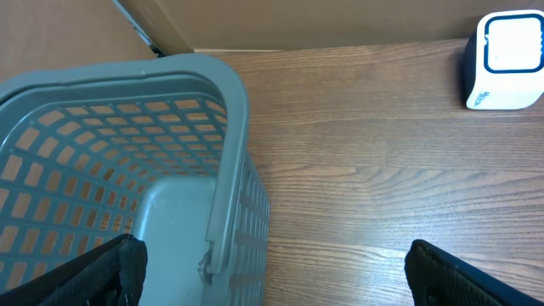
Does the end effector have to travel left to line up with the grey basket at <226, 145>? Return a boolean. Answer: True
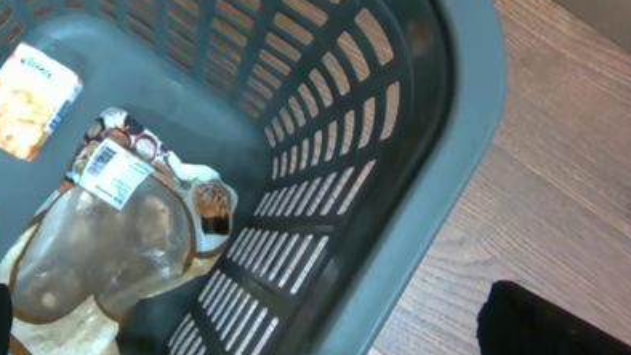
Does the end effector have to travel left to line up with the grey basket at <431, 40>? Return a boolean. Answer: False
